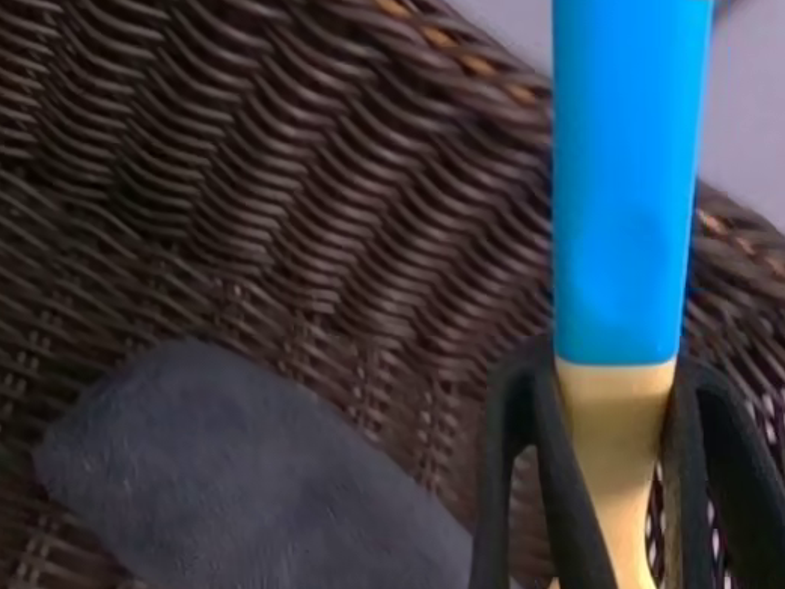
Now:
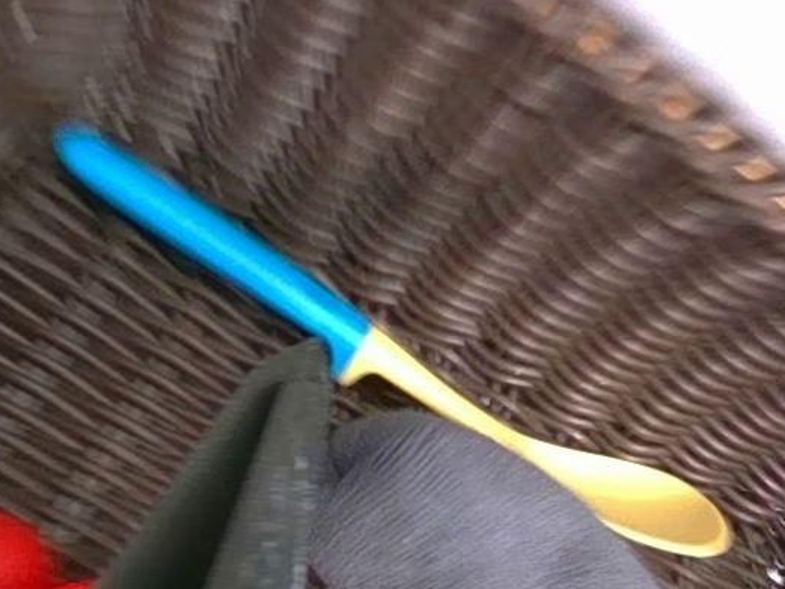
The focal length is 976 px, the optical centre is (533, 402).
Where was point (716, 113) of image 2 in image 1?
[442, 22]
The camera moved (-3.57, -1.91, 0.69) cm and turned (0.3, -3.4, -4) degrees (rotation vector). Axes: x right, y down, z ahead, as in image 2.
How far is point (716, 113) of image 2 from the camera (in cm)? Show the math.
Same point in image 1: (442, 22)
Lens distortion: small
Without the rotation = (442, 22) rotated by (-0.3, 3.4, 4) degrees = (527, 26)
Shift in x = 527 - 716 = -189 px
Pixels from centre = 527 - 533 = -6 px
Depth = (focal length × move right - pixels from centre × move ahead) / shift = (976 × (-3.57) - (-6) × 0.69) / (-189) = (-3484.32 - (-4.14)) / (-189) = -3480.18 / (-189) = 18.4 cm
